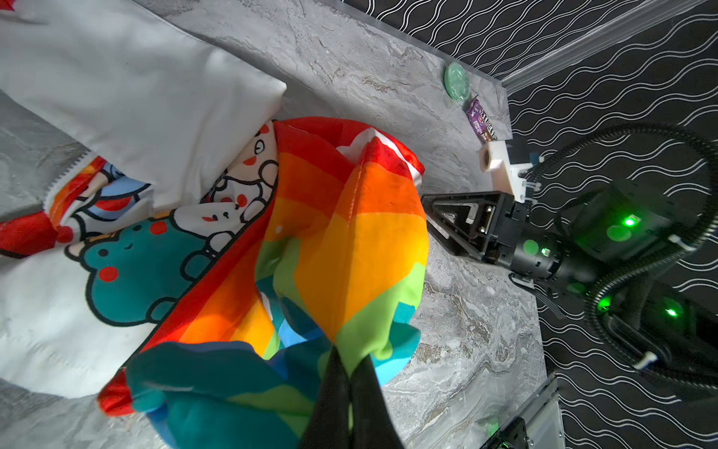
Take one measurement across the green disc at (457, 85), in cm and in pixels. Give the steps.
Physical size ≈ 7.1 cm
Opposite edges: (449, 65), (463, 99)
Apparent size = √((463 - 449)² + (99 - 65)²) = 37 px
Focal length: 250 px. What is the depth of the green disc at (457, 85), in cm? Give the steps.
Depth = focal length × physical size / apparent size = 250 × 7.1 / 37 = 48.0 cm
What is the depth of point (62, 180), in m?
0.200
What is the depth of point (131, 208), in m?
0.212
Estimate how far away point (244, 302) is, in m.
0.184
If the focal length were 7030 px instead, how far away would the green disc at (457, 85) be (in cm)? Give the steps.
Depth = focal length × physical size / apparent size = 7030 × 7.1 / 37 = 1349.0 cm
